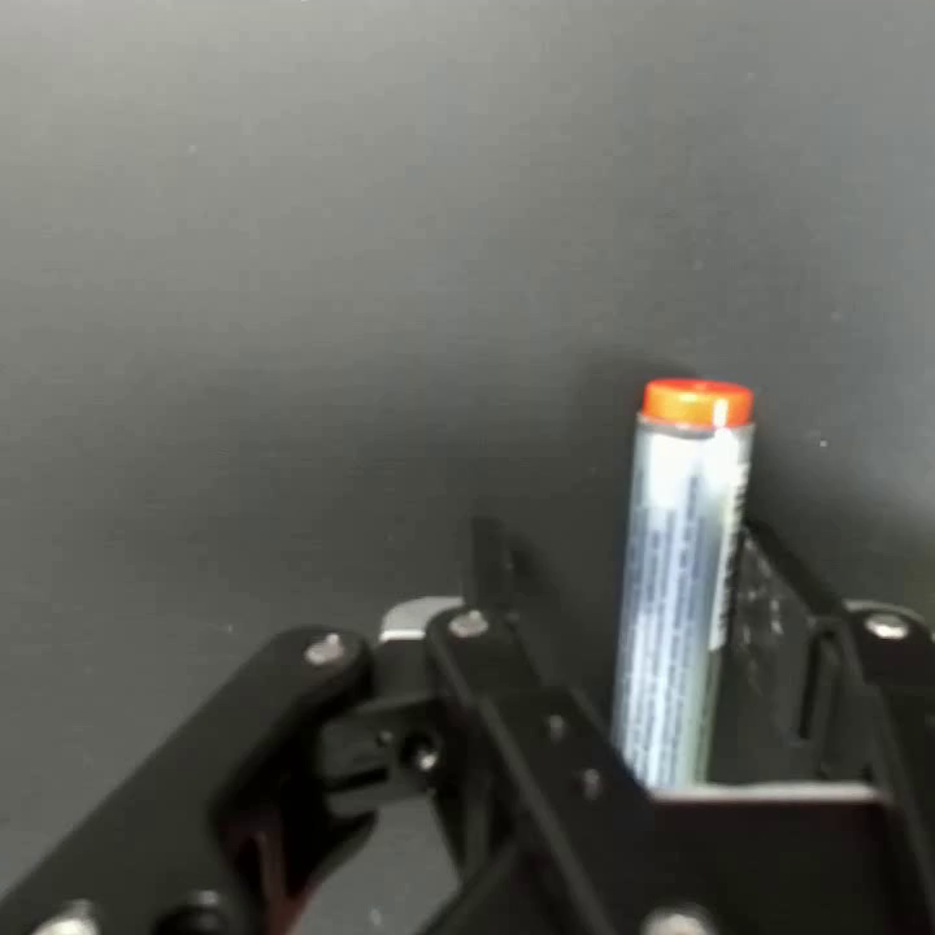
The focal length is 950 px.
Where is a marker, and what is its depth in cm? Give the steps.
Pixel: (691, 456)
Opposite edges: (624, 579), (730, 589)
Size in the image = √((730 - 624)² + (589 - 579)²) = 106 px
True size ≈ 1.8 cm
Distance = focal length · true size / size in the image = 950 · 1.8 / 106 = 16.1 cm
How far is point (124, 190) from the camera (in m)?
0.164
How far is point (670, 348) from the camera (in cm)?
17.0
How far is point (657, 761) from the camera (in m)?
0.169
